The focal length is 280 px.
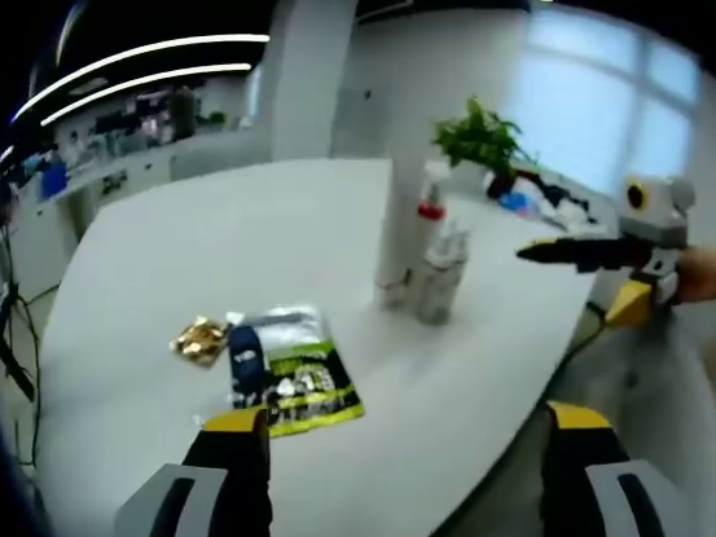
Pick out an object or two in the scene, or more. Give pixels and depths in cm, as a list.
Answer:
- red collar (430, 210): 30.5 cm

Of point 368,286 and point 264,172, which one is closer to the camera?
point 368,286

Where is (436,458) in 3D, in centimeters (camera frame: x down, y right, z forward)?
(15.7, 6.1, 18.1)

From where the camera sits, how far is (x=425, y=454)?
184 mm

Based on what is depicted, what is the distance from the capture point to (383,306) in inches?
13.39

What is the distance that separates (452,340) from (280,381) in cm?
19.9

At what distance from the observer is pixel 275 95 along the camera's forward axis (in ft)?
7.149

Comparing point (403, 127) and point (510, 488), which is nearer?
point (510, 488)

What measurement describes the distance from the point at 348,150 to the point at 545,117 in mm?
2354

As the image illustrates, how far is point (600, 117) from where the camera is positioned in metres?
1.218

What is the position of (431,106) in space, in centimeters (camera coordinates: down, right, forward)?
(-162.3, 66.5, 231.7)

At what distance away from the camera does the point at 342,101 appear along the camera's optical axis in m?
3.132

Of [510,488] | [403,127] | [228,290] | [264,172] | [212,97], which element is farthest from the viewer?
[212,97]

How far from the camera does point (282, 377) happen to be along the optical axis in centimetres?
24.0

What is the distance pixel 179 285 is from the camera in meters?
0.347

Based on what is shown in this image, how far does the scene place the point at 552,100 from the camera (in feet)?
4.829

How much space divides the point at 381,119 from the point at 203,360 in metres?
3.146

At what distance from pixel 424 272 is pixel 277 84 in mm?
2664
